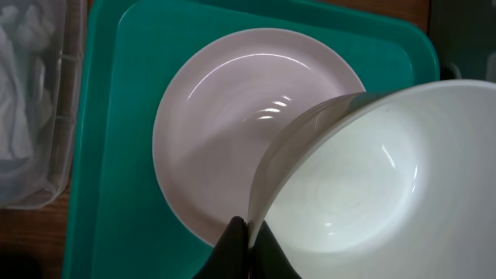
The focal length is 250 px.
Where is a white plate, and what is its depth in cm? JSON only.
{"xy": [266, 72], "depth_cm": 21.7}
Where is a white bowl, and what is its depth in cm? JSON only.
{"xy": [377, 170], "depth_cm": 12.9}
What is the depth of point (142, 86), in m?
0.206
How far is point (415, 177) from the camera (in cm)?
12.8
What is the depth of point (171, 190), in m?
0.198
